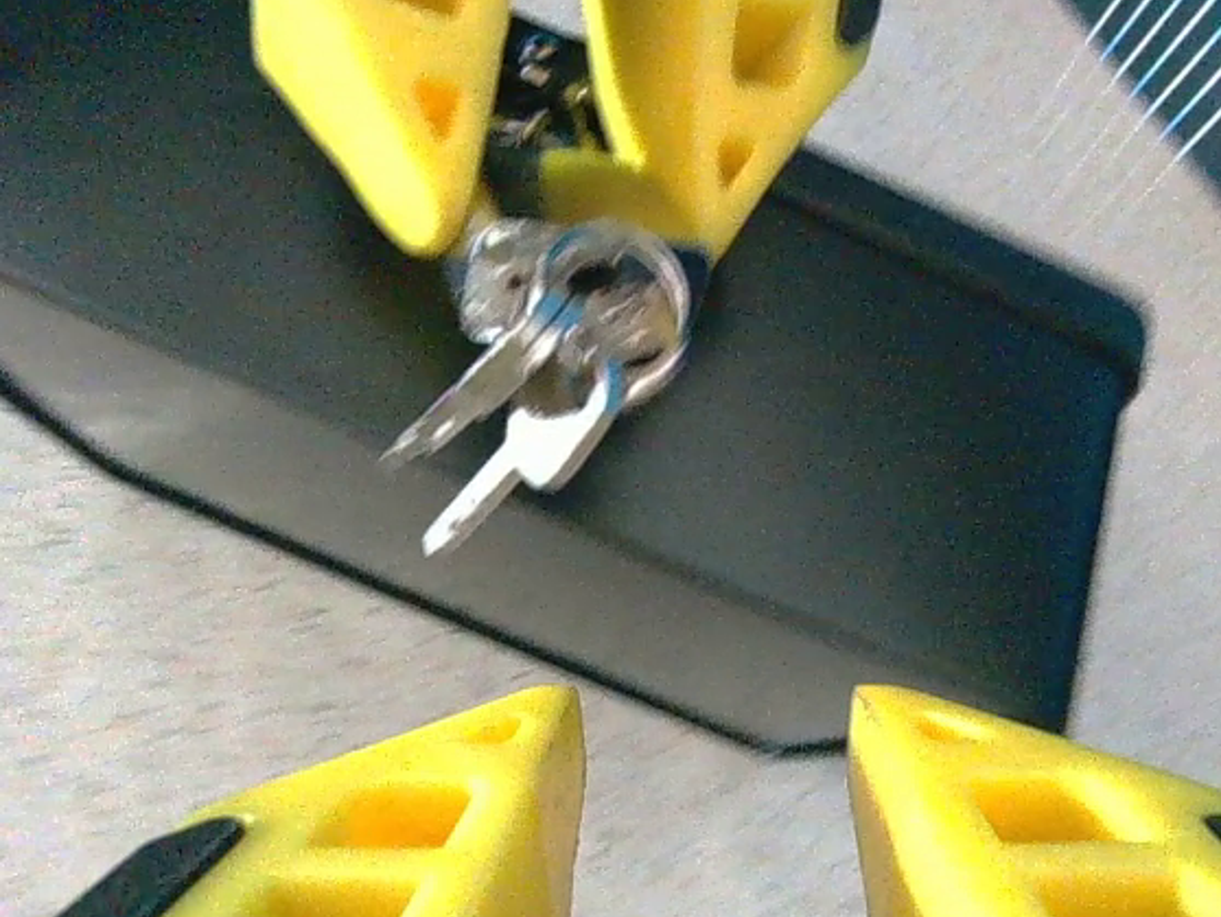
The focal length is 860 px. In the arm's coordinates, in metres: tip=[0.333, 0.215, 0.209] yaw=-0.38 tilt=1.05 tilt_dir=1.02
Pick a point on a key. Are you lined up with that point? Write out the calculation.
Key: at (548, 447)
Where the gripper would land, going straight down: (523, 871)
Error right in the picture ~ -0.021 m (measured in the arm's xy plane; from this camera angle, the point appears right of the landing spot)
Error up in the picture ~ 0.029 m
Picture right, in the arm's axes = (cos(yaw), sin(yaw)) = (cos(-0.38), sin(-0.38)) = (0.929, -0.371)
Picture up, in the arm's axes = (-sin(yaw), cos(yaw)) = (0.371, 0.929)
Move = error right * picture right + error up * picture up = -0.021 * (0.929, -0.371) + 0.029 * (0.371, 0.929) = (-0.009, 0.035) m
Target = tip + move = (0.333, 0.215) + (-0.009, 0.035) = (0.324, 0.250) m
Distance to move = sqrt((-0.009)**2 + 0.035**2) = 0.036 m
Lined up (within 0.02 m)? 0.036 >= 0.02, so no
